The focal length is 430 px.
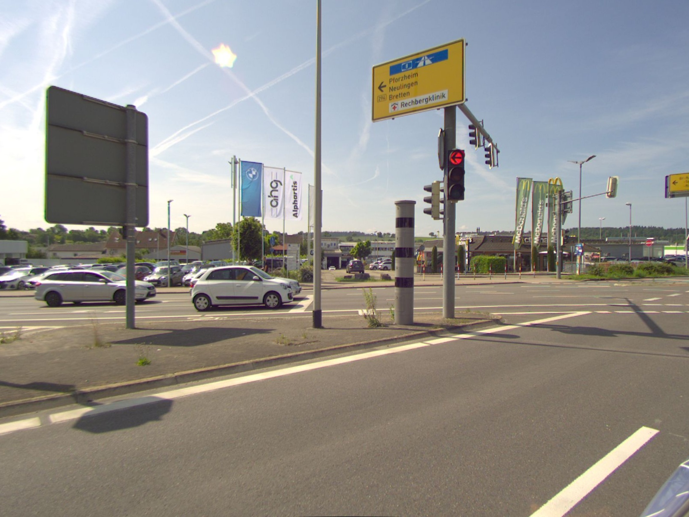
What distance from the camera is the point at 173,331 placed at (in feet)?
31.3

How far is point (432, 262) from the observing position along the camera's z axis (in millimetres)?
44088

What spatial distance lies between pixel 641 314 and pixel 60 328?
14865 mm

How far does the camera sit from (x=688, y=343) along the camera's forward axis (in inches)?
285

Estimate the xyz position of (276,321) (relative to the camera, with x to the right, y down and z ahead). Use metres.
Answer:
(-1.70, 1.51, 10.76)

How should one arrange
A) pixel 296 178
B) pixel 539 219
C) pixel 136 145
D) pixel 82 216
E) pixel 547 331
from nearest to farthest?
1. pixel 547 331
2. pixel 82 216
3. pixel 136 145
4. pixel 296 178
5. pixel 539 219

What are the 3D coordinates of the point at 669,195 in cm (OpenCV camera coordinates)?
(1897, -354, 2459)

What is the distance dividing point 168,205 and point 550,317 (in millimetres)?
24192

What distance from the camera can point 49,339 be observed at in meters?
9.17

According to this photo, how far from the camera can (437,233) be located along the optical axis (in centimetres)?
7897

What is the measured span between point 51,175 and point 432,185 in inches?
329

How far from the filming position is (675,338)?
766 centimetres

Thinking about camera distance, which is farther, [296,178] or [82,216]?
[296,178]

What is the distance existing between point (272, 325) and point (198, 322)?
2637 mm

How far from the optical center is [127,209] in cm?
1025

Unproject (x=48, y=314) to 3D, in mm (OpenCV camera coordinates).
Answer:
(-10406, 1897, 15220)

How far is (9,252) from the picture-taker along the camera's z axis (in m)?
72.1

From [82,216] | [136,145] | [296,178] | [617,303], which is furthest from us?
[296,178]

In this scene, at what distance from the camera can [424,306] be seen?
14.1 m

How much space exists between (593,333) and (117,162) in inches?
434

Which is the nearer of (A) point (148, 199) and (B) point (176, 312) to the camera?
(A) point (148, 199)

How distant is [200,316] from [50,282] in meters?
9.25

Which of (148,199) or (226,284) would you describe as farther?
(226,284)
